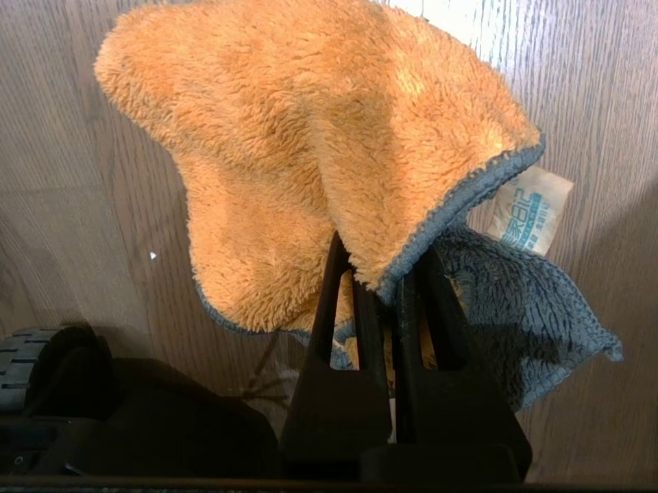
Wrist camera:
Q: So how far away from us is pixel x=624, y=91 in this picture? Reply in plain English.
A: The distance from the camera to pixel x=624, y=91 is 411 mm.
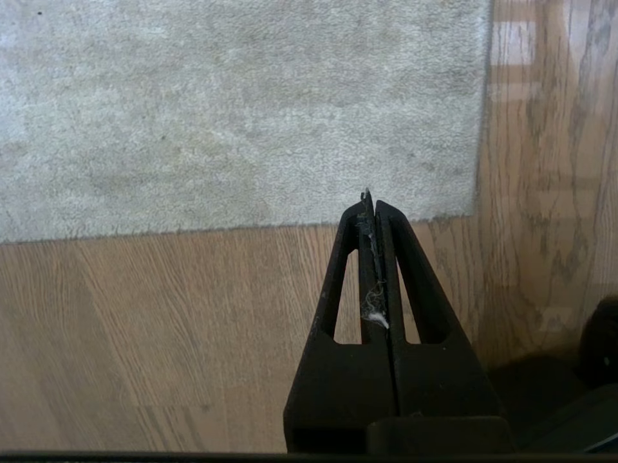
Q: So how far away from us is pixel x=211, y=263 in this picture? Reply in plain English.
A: The distance from the camera to pixel x=211, y=263 is 526 mm.
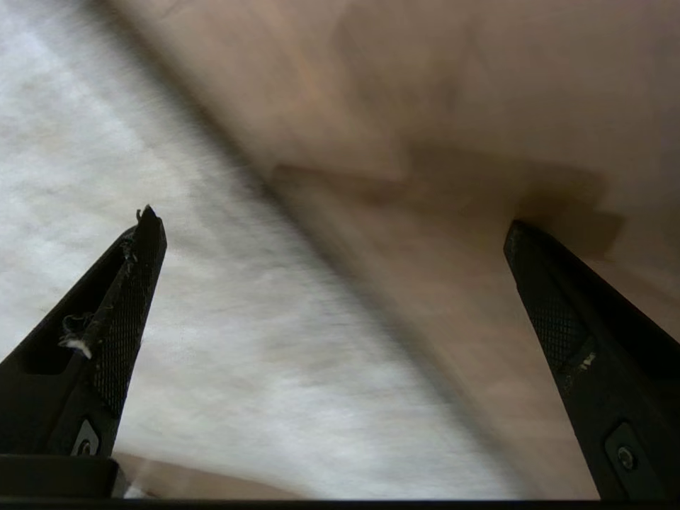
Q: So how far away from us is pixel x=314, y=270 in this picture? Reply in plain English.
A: The distance from the camera to pixel x=314, y=270 is 166 mm.
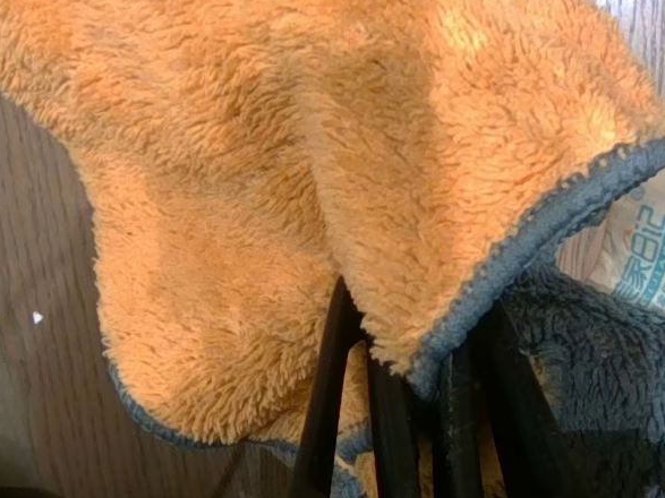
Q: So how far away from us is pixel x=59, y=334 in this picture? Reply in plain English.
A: The distance from the camera to pixel x=59, y=334 is 482 mm.
